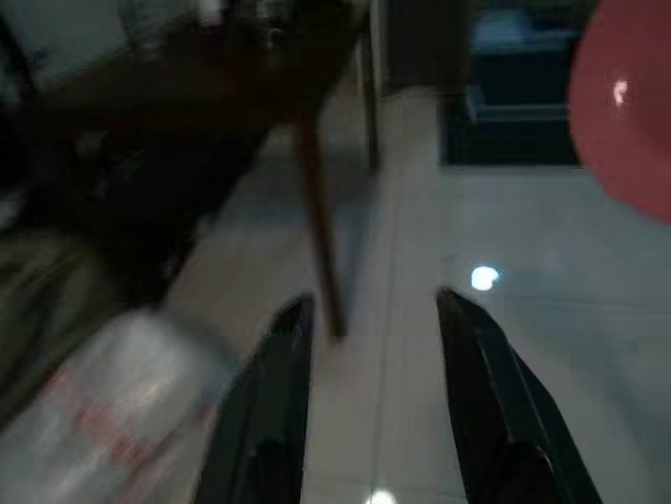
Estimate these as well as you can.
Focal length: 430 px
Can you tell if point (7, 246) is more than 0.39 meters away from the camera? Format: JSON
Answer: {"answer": true}
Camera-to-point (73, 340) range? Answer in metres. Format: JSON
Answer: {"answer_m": 0.893}
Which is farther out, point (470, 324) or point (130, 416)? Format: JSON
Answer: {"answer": "point (130, 416)"}
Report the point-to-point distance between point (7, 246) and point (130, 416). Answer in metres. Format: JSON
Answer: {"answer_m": 0.522}
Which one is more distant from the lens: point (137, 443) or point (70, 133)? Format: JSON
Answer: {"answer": "point (70, 133)"}
